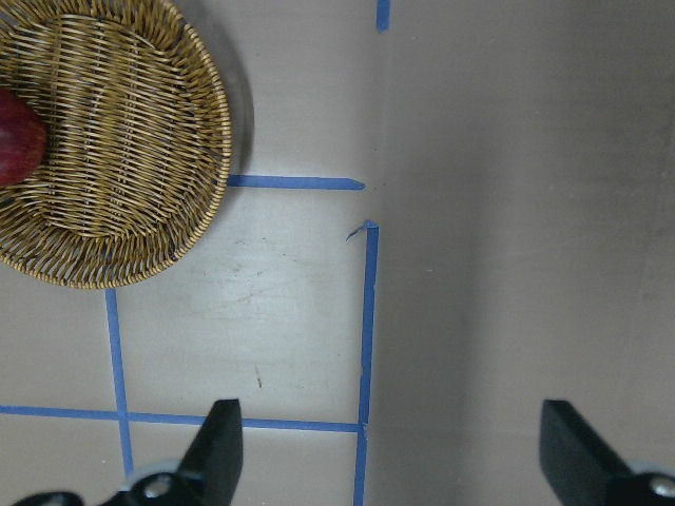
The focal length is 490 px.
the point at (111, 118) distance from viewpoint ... 398 millimeters
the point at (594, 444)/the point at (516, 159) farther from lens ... The point at (516, 159)
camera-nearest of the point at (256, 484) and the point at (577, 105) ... The point at (577, 105)
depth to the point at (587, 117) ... 395 millimeters
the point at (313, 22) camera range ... 384 millimeters
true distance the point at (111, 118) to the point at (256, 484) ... 372 millimeters
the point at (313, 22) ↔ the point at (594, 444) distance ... 360 millimeters
